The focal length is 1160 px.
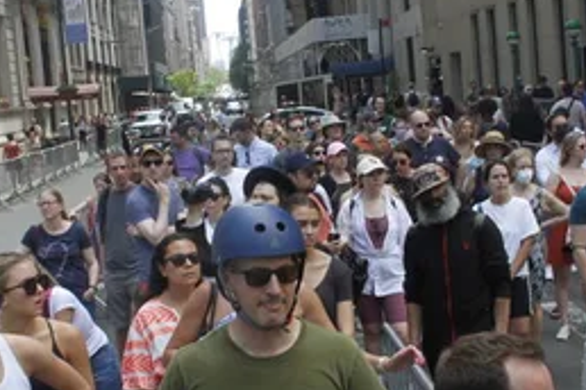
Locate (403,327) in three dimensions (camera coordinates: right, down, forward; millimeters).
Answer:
(764, 922, 8001)

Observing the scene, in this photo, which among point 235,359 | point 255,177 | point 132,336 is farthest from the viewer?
point 255,177

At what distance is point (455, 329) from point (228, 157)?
4031 millimetres

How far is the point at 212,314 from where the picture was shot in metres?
5.27

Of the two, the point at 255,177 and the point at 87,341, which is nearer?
the point at 87,341

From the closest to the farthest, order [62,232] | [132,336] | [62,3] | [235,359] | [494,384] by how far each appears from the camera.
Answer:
[494,384], [235,359], [132,336], [62,232], [62,3]

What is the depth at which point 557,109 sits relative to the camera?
18.9m

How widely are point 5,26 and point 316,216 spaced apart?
1709 inches

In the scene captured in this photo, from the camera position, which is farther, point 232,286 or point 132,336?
point 132,336

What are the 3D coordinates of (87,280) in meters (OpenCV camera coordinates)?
(-1.58, 0.66, 8.90)

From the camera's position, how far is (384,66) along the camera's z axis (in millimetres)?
62882

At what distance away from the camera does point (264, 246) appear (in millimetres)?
3484

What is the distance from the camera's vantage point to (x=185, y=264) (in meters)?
5.73

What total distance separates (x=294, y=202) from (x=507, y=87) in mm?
34562

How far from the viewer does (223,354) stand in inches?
137

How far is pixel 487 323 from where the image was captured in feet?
22.3

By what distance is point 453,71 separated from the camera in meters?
49.3

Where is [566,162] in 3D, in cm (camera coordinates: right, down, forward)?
(248, -30, 1050)

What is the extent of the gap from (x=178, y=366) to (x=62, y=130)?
5697 centimetres

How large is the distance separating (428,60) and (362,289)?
4588 centimetres

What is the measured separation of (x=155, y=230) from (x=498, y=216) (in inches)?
100

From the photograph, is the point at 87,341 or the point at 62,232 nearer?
the point at 87,341

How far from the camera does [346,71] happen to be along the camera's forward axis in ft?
205
